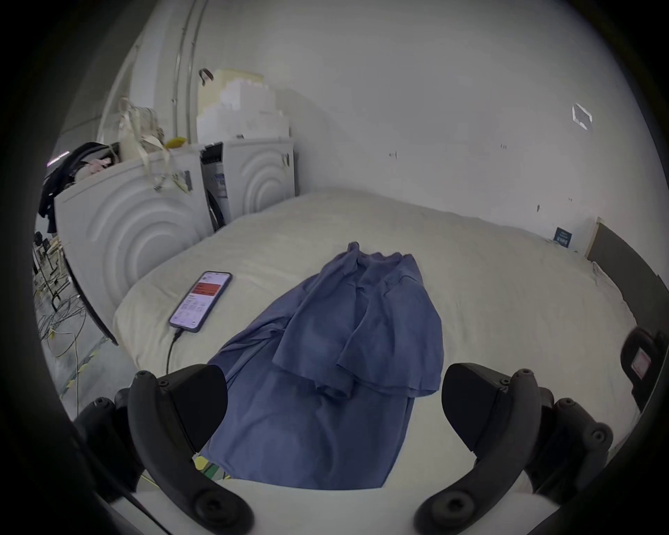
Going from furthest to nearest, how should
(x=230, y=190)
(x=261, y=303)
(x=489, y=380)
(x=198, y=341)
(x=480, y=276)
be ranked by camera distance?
(x=230, y=190) > (x=480, y=276) > (x=261, y=303) > (x=198, y=341) > (x=489, y=380)

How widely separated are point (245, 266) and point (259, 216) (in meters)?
0.32

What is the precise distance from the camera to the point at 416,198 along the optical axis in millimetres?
1056

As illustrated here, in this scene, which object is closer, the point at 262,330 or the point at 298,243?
the point at 262,330

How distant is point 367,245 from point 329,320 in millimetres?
287

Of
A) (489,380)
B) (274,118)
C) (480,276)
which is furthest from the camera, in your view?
(274,118)

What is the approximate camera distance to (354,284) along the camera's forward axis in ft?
1.24

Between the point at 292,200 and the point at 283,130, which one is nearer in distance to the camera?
the point at 292,200

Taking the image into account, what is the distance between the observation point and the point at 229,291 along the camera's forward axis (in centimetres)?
36.1

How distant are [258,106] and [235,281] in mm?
933

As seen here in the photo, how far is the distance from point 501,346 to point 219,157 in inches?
40.73

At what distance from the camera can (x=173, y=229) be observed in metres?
0.51

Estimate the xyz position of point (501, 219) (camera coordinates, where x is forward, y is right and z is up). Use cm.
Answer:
(88.6, 99.4, 29.2)

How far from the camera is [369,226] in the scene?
63.3 cm

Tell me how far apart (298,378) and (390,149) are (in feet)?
3.83

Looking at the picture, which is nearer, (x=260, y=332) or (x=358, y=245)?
(x=260, y=332)

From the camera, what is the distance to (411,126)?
2.811 ft

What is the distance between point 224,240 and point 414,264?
0.54 metres

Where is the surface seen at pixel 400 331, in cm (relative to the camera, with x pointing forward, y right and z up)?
(24.6, 8.7, -8.4)

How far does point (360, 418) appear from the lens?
184 millimetres

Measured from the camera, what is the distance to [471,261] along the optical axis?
18.89 inches

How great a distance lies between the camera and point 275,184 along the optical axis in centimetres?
98.8

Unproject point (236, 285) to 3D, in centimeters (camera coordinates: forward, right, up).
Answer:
(37.7, -20.5, -3.6)
